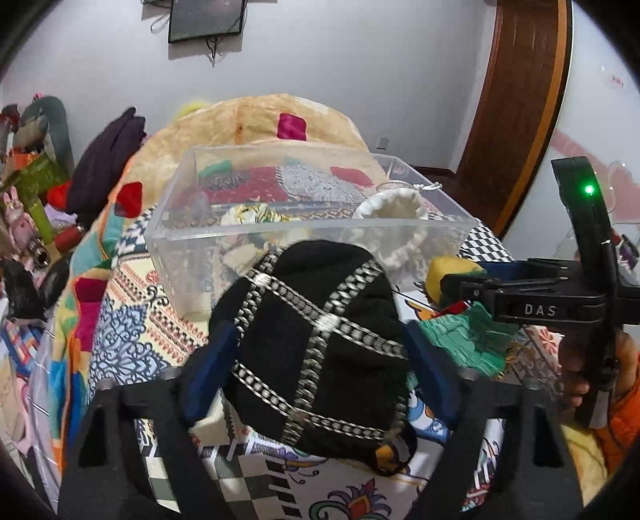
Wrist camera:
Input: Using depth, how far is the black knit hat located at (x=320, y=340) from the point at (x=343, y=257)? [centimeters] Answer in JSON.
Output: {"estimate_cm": 4.7}
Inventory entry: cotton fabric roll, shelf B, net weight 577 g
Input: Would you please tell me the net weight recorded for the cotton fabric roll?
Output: 577 g
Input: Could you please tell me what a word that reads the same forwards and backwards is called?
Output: It is called a palindrome.
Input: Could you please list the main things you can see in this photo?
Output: I can see a black patterned hat, a clear plastic bin, colourful patterned fabrics, some toys, a wooden door, and black gripper parts.
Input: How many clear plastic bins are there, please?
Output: There is one clear plastic bin.
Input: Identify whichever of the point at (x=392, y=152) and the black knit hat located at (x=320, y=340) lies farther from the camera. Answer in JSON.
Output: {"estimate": "point at (x=392, y=152)"}
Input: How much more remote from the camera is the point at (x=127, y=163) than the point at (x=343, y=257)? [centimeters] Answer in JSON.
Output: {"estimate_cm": 35.2}
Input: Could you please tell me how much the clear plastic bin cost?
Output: I'm sorry, but the photo doesn't show what the bin cost, so I can't tell.
